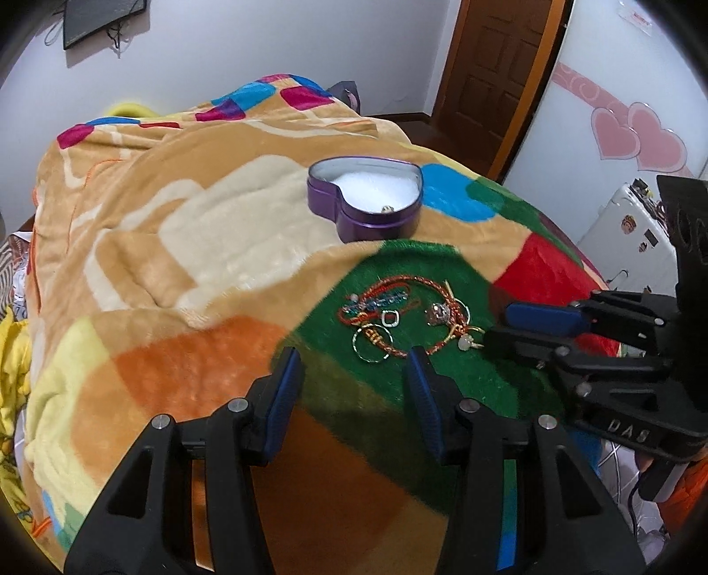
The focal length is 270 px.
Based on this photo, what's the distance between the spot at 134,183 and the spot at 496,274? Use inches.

Estimated: 14.2 in.

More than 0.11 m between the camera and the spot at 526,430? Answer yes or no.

no

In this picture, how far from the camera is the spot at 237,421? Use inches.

Close to 2.7 in.

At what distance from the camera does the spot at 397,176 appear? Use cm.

23.0 cm, roughly.

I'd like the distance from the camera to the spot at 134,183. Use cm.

20.6 cm.

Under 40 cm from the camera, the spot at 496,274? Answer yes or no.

yes

